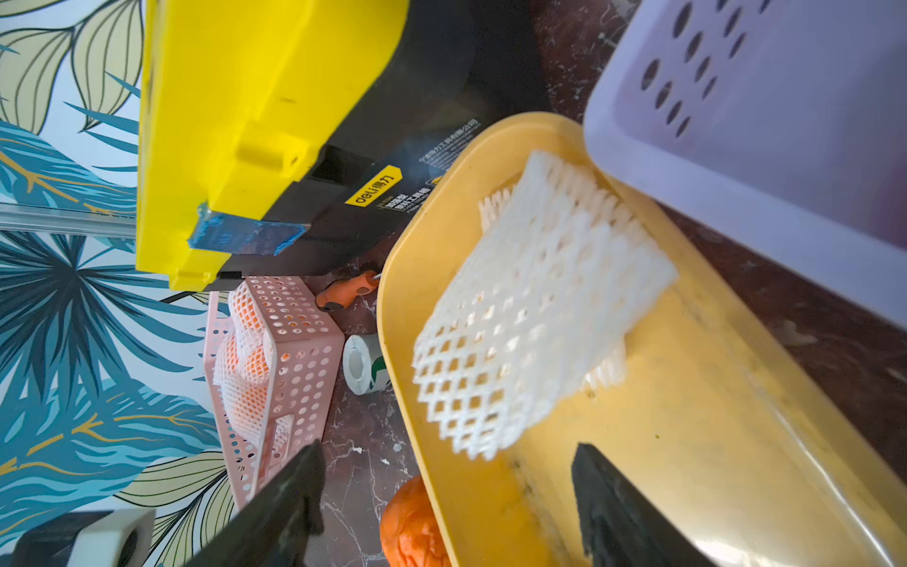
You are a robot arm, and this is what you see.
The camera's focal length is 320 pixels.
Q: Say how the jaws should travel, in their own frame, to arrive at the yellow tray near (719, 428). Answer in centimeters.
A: 11.8 cm to the right, 2.8 cm down, 3.5 cm forward
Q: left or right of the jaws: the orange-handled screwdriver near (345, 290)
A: left
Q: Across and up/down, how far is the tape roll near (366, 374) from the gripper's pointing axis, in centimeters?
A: 7.6 cm to the left, 12.0 cm down
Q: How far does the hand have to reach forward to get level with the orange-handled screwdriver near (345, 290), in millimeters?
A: about 233 mm
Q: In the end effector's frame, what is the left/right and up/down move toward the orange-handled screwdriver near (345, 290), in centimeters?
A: 10.9 cm to the left, 7.2 cm down
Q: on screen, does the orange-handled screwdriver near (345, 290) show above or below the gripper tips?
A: above
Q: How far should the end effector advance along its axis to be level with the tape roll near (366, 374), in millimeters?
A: about 166 mm
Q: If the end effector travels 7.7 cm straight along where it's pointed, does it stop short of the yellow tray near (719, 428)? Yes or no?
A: no
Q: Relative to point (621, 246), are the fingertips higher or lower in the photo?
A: lower
